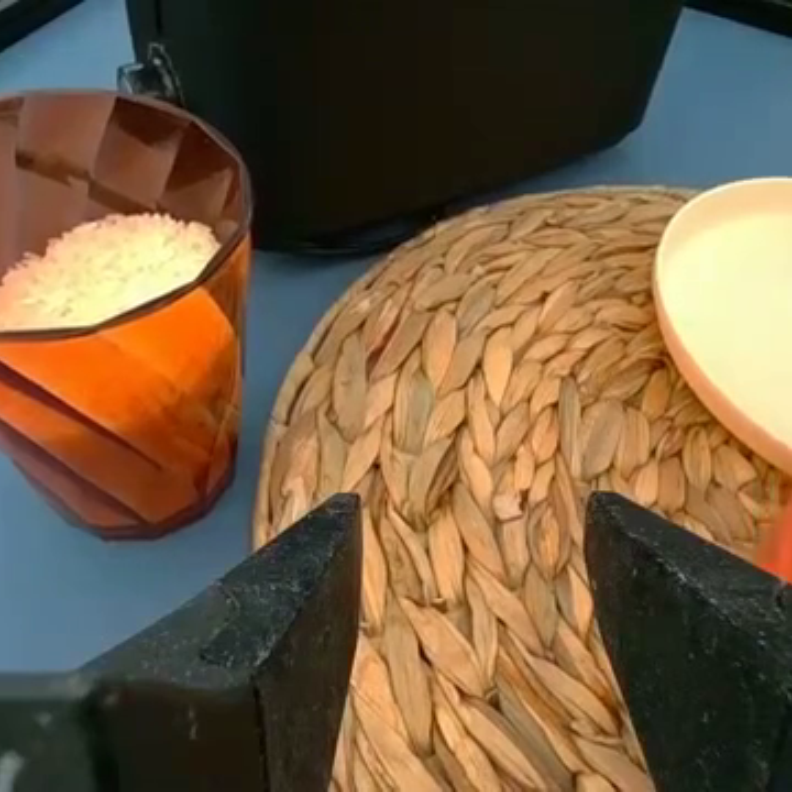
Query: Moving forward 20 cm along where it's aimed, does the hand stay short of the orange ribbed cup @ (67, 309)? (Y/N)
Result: N
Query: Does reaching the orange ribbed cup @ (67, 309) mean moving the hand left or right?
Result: left
